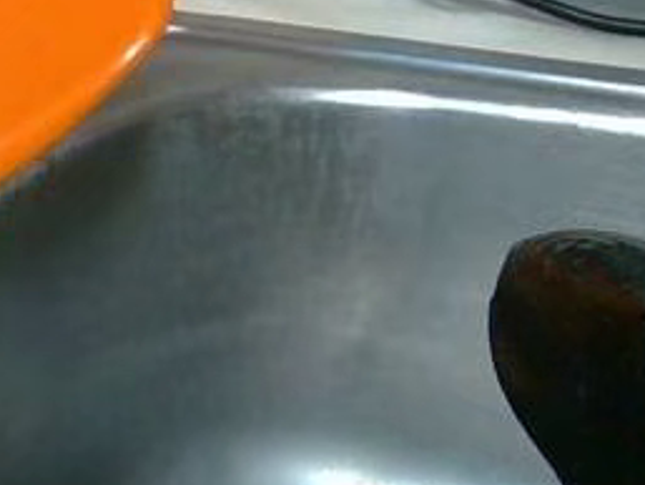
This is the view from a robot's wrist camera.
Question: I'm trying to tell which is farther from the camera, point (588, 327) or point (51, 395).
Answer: point (51, 395)

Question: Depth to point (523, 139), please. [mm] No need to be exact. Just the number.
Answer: 349

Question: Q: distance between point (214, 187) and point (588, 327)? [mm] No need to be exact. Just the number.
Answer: 261

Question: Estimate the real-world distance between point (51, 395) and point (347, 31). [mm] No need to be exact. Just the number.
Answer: 176

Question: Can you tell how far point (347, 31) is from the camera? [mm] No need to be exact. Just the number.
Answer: 382

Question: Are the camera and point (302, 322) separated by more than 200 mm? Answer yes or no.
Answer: Yes

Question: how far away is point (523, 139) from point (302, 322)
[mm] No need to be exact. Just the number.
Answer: 102

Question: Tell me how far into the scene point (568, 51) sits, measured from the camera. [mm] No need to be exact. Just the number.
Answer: 393

